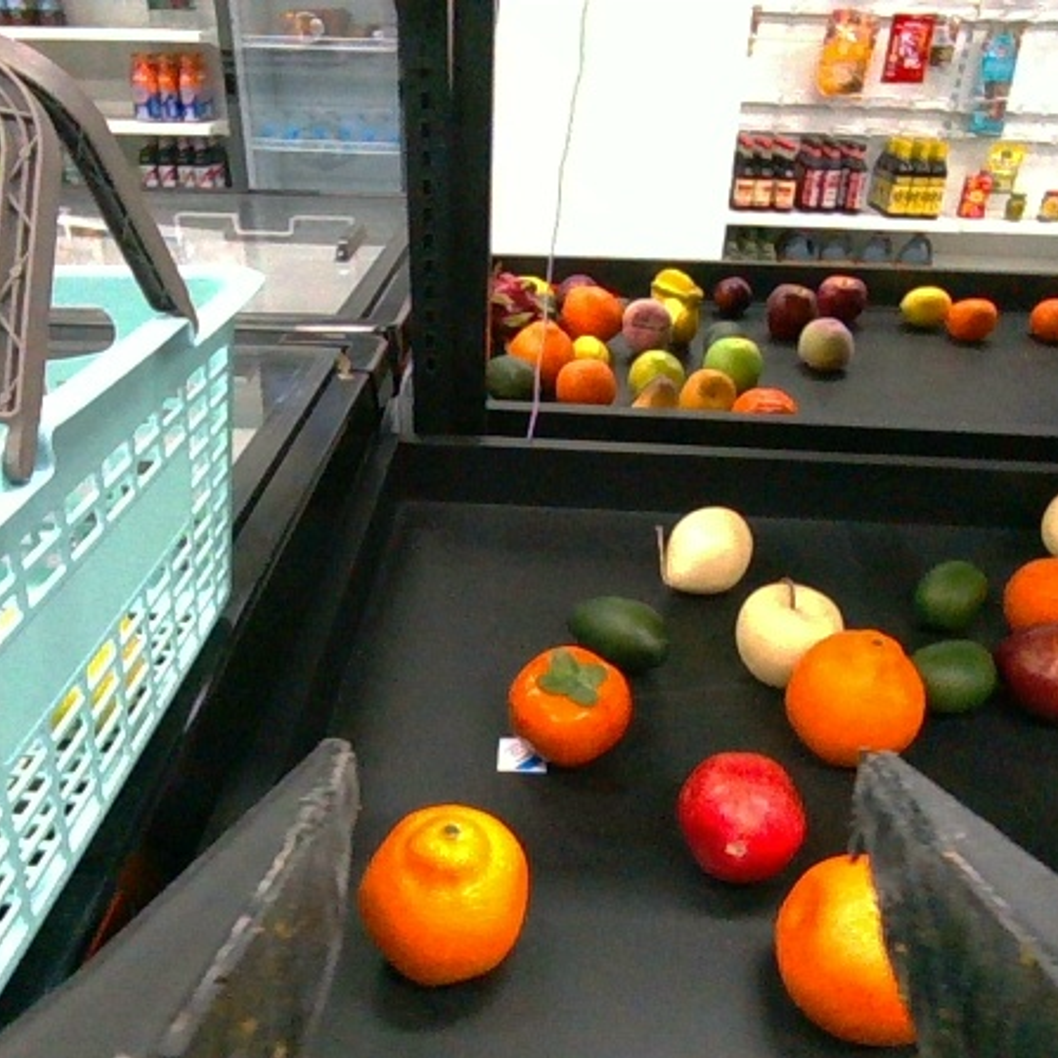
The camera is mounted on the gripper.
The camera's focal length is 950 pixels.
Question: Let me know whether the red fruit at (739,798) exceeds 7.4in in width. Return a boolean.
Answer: false

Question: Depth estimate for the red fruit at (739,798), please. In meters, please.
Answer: Depth: 0.574m.

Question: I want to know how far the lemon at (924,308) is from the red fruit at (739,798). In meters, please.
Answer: roughly 1.335m

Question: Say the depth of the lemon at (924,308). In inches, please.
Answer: I'd estimate 63.9in.

